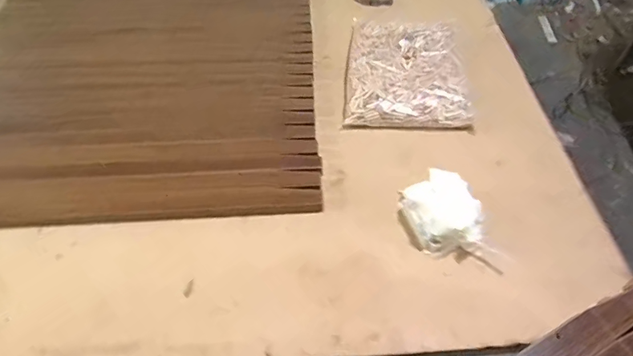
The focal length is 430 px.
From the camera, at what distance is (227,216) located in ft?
2.558

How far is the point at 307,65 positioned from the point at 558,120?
1951mm

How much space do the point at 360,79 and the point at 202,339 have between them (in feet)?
1.981

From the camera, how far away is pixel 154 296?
0.703 metres

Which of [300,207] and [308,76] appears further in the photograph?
[308,76]

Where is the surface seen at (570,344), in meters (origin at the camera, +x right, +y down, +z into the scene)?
(0.286, 0.187, 0.479)

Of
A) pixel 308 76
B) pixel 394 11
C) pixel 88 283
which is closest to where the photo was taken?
pixel 88 283

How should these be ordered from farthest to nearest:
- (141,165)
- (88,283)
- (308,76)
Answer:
(308,76) → (141,165) → (88,283)

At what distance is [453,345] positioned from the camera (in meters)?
0.627

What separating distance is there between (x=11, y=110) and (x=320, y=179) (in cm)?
67.1

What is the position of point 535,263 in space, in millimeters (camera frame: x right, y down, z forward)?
(371, 144, 718)

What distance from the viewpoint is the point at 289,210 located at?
2.570 ft

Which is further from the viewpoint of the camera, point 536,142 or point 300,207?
point 536,142

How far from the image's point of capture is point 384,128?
0.894 m

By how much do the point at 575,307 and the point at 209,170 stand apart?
0.664 metres

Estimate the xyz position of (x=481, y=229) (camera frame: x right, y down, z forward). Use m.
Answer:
(0.275, 0.086, 0.709)

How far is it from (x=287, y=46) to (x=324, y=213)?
19.21 inches

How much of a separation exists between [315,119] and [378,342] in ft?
1.500

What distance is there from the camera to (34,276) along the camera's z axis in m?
0.729

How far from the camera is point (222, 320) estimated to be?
666 mm

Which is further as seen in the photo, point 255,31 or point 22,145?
point 255,31

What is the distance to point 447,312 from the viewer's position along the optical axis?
661mm

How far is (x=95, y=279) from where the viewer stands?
0.727 meters
